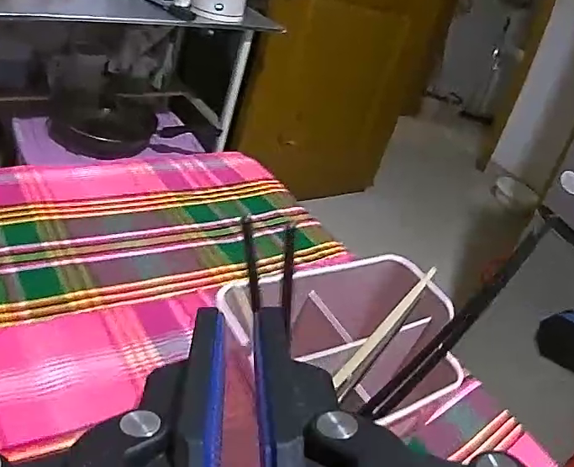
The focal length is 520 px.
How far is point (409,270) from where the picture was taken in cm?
35.2 cm
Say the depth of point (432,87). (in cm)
358.3 cm
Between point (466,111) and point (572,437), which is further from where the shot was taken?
point (466,111)
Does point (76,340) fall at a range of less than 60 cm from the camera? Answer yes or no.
yes
